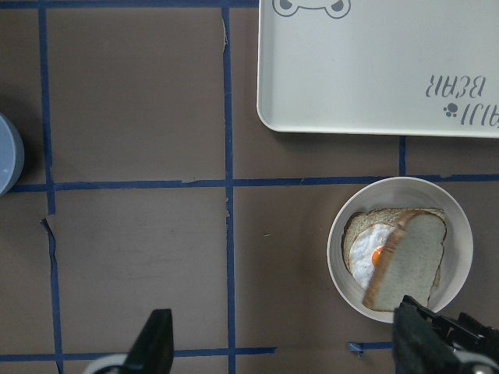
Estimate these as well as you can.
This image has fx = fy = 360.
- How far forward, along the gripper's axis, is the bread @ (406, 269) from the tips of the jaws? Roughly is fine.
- 31 cm
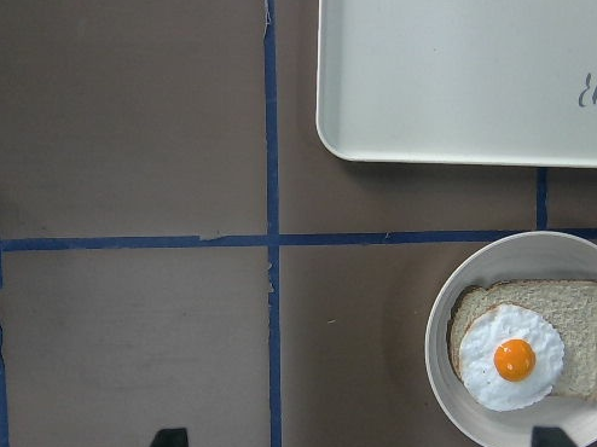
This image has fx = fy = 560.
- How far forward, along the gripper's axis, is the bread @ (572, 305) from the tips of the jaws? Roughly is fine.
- 33 cm
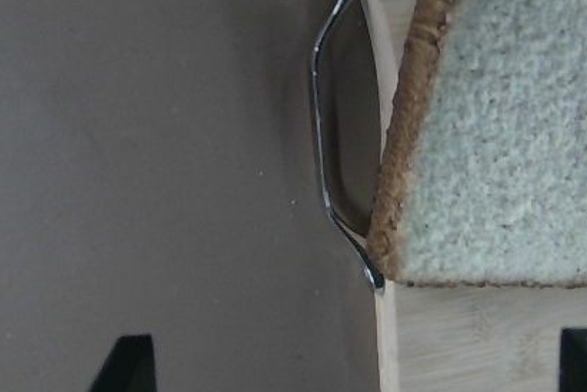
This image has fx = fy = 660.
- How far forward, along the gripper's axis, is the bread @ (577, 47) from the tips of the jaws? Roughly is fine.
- 4 cm
